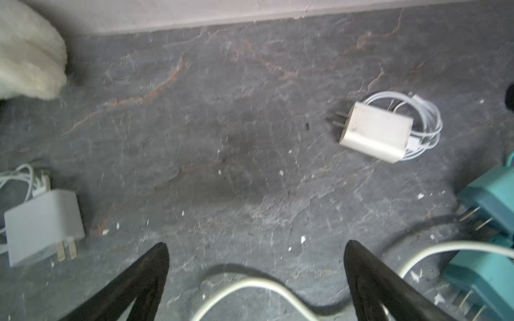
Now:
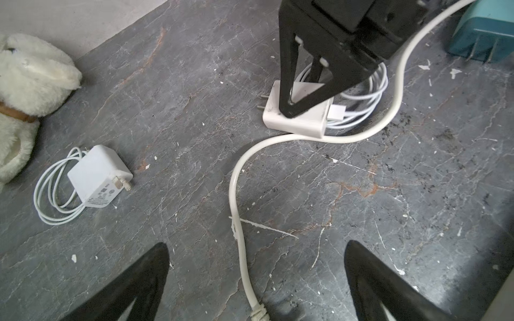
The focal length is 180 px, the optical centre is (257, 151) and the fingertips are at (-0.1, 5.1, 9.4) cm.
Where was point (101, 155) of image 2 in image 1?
[54, 209]
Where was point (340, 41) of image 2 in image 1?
out of view
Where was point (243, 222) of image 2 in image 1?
out of view
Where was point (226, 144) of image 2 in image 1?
[197, 253]
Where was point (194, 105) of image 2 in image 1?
[181, 183]
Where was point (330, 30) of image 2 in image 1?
out of view
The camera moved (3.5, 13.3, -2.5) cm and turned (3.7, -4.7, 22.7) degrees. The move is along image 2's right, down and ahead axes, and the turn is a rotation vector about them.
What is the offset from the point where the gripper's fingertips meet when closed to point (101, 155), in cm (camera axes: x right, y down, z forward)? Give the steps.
Same point in image 1: (54, 209)
Lens distortion: small
With the camera's turn undone = (54, 209) rotated by (-3.7, 4.7, -22.7) degrees = (116, 285)
Disparity in y = 285 − 155 = 130 px
Pixels from centre = 285 − 151 = 134 px
Depth = (focal length × move down − pixels from centre × move ahead) / disparity = (180 × 13.3 − 134 × (-2.5)) / 130 = (2394 − (-335)) / 130 = 2729 / 130 = 21.0 cm
Right of the camera = (x − centre x) × depth / focal length = (101 − 257) × 21.0 / 180 = -18.2 cm
Down from the camera = (y − centre y) × depth / focal length = (155 − 151) × 21.0 / 180 = 0.5 cm
Offset = (right, down, depth) − fingertips = (-18.2, 0.5, 21.0) − (-0.1, 5.1, 9.4) = (-18.1, -4.6, 11.6) cm
If I closed now, would that point be between the fingertips? no
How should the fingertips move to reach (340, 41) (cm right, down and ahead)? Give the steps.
Same point in image 1: out of view, so can't triangulate
Depth ≈ 10.5 cm
Right of the camera ≈ 4.9 cm
Down from the camera ≈ -6.0 cm
Offset = (right, down, depth) − fingertips = (4.9, -6.0, 10.5) − (-0.1, 5.1, 9.4) = (5.0, -11.1, 1.1) cm
If I closed now, would that point be between the fingertips? no
